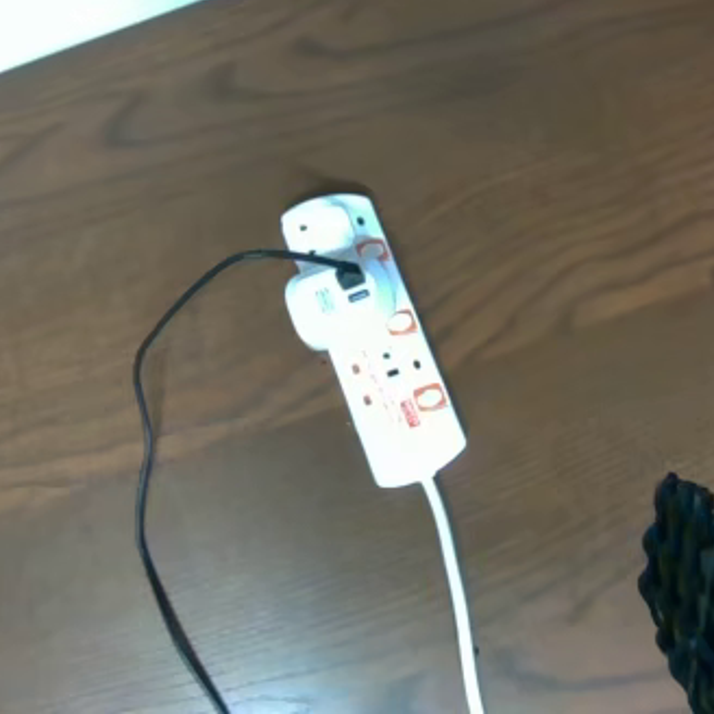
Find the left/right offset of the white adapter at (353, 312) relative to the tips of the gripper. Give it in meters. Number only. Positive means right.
+0.050

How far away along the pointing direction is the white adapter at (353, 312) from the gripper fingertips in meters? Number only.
0.342

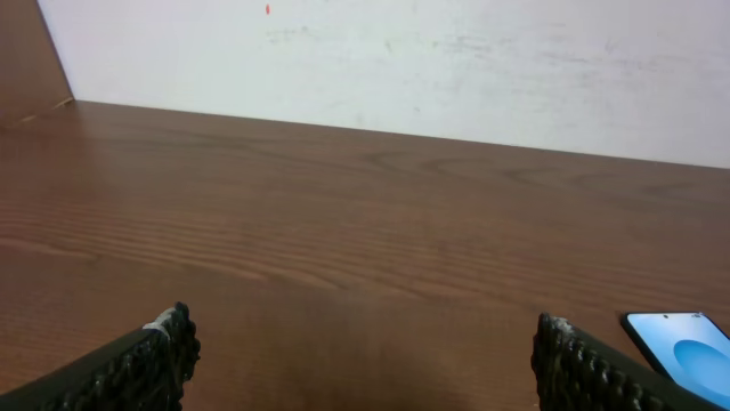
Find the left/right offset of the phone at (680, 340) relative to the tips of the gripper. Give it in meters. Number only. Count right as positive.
+0.246

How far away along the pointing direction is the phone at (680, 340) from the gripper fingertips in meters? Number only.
0.142

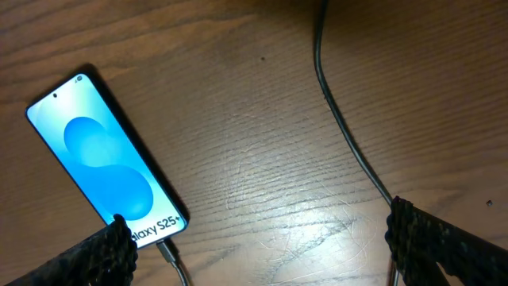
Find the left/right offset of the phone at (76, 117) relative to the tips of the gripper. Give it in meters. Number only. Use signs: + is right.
-0.144

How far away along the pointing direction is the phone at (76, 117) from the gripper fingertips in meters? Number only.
0.125

